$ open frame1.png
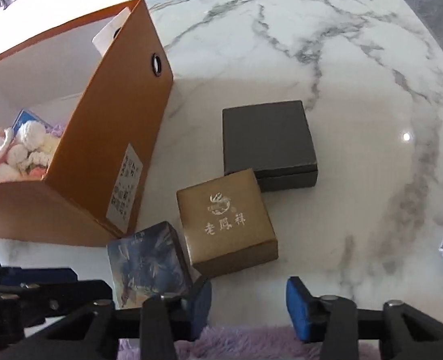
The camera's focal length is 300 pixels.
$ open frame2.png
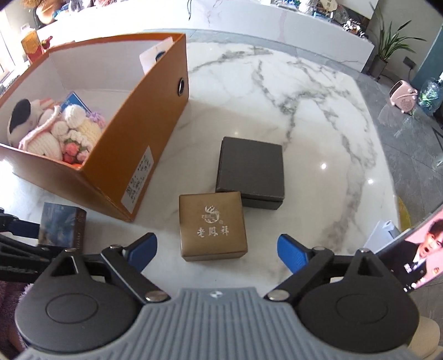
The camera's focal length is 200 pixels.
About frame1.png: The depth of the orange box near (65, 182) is 167 millimetres.
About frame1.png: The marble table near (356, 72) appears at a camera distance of 309 millimetres.
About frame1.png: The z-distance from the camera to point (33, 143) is 247 millimetres.
